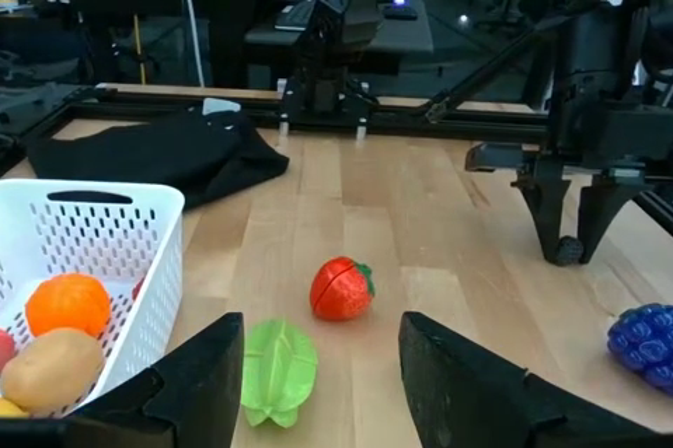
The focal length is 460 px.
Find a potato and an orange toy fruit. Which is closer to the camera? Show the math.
Potato: at (48, 375), depth: about 24.0 cm
Orange toy fruit: at (68, 303), depth: about 28.9 cm
Compare the depths: 24.0 < 28.9
Closer to the camera: potato
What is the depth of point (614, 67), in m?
0.349
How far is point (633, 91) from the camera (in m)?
0.352
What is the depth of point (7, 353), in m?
0.281
